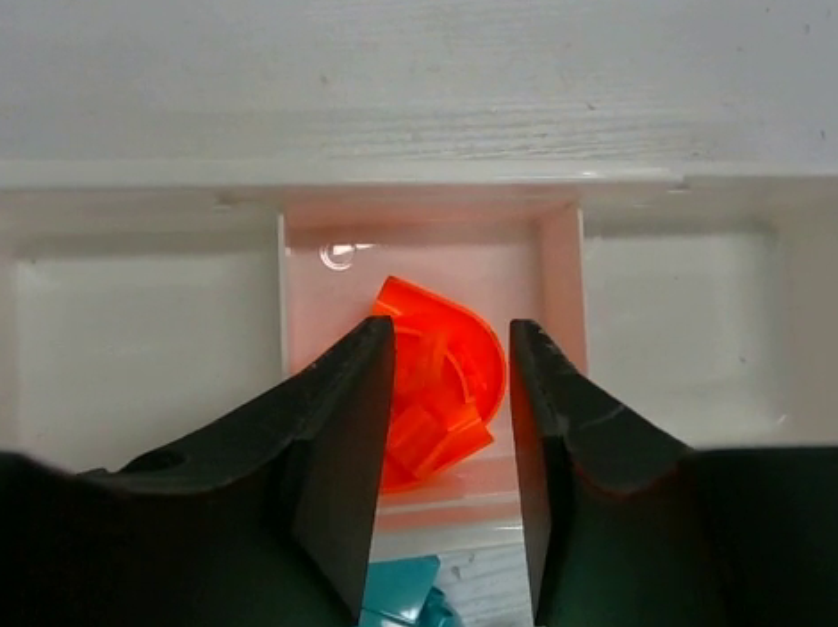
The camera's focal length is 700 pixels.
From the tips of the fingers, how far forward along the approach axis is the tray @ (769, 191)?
Roughly 7.2 cm.

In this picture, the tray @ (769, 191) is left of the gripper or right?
Right.

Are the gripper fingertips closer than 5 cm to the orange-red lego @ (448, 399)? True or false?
False.

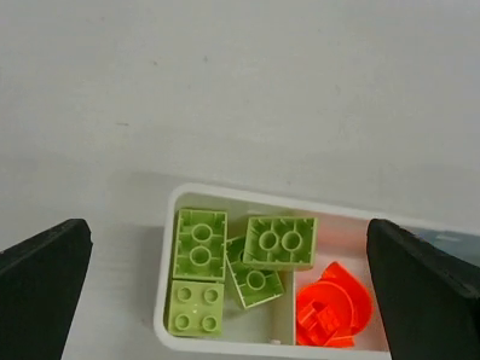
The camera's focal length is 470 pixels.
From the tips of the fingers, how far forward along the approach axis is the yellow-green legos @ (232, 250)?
Roughly 8.4 cm.

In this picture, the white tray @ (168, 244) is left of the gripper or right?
Left.

